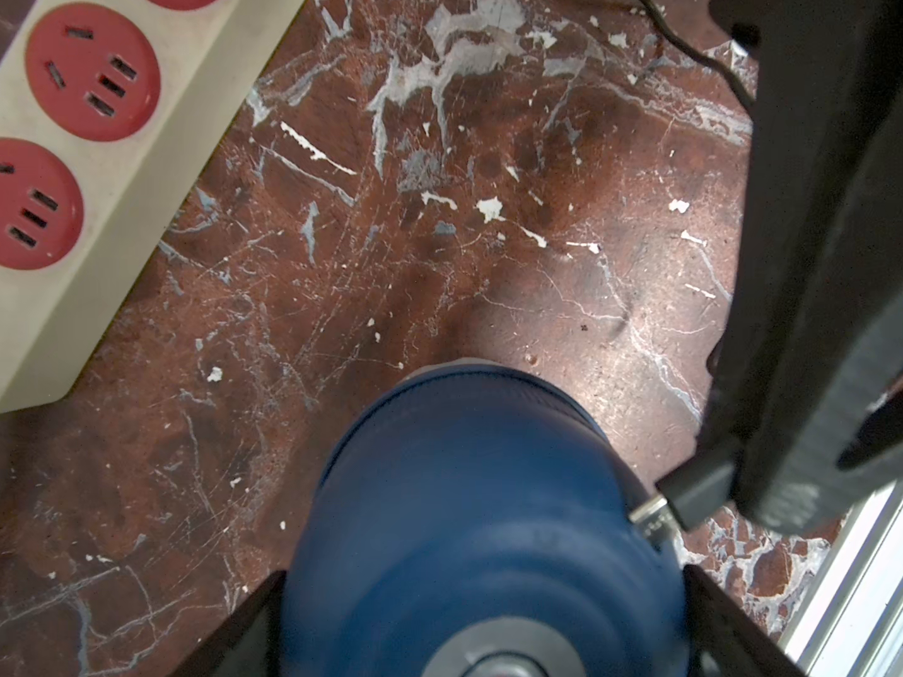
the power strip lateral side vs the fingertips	left
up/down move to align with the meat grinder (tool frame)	3.2 centimeters up
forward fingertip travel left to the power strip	9.5 centimeters
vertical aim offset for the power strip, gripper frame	8.7 centimeters up
